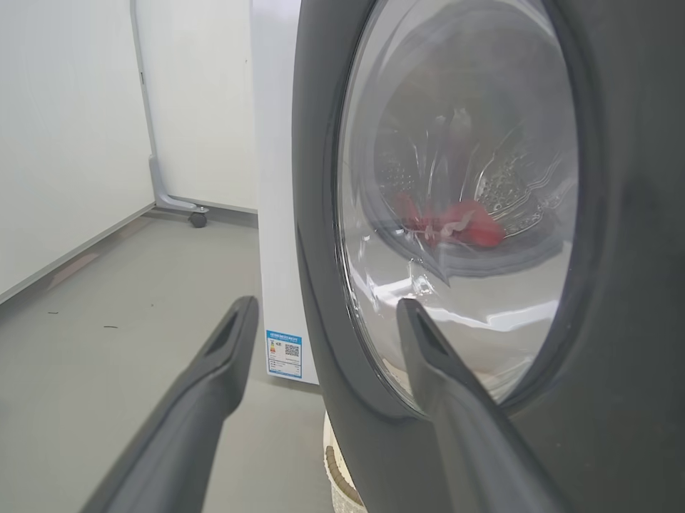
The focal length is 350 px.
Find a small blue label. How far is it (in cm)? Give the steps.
Pixel: (285, 344)
Edge pixels: (266, 353), (302, 355)
Apparent span = sqrt((302 - 266)**2 + (355 - 353)**2) = 36 px
Actual span ~ 6.5 cm
Depth = focal length * actual span / apparent span = 350 * 6.5 / 36 = 63.2 cm
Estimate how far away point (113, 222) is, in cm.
98.5
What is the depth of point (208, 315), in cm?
80.5
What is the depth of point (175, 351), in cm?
70.1
